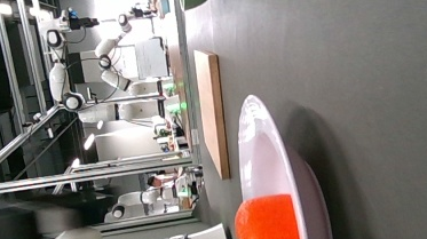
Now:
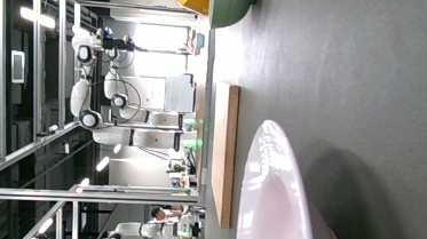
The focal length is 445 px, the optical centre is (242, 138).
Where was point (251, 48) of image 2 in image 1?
[222, 22]
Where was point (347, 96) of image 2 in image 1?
[302, 70]
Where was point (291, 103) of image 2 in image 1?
[264, 72]
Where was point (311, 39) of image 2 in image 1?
[272, 25]
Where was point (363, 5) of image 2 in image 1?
[302, 7]
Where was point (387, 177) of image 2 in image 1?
[332, 123]
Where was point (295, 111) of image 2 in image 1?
[269, 79]
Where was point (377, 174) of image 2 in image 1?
[326, 121]
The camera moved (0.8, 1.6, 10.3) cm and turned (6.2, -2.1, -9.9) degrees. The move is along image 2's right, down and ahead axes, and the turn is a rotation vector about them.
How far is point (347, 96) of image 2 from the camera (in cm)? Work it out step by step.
Same point in image 1: (302, 70)
Lens distortion: small
Corrected for the turn = (302, 70) rotated by (-6.2, 2.1, 9.9) degrees = (325, 131)
Parallax in y = 131 - 96 = 35 px
Pixels from centre = 131 - 138 = -7 px
Depth = (focal length * move down - pixels from centre * move ahead) / parallax = (445 * 1.6 - (-7) * 10.3) / 35 = (712 - (-72.1)) / 35 = 784.1 / 35 = 22.4 cm
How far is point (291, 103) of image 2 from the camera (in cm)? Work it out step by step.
Same point in image 1: (264, 72)
Lens distortion: small
Corrected for the turn = (264, 72) rotated by (-6.2, 2.1, 9.9) degrees = (287, 126)
Parallax in y = 126 - 103 = 23 px
Pixels from centre = 126 - 138 = -12 px
Depth = (focal length * move down - pixels from centre * move ahead) / parallax = (445 * 1.6 - (-12) * 10.3) / 23 = (712 - (-123.6)) / 23 = 835.6 / 23 = 36.3 cm
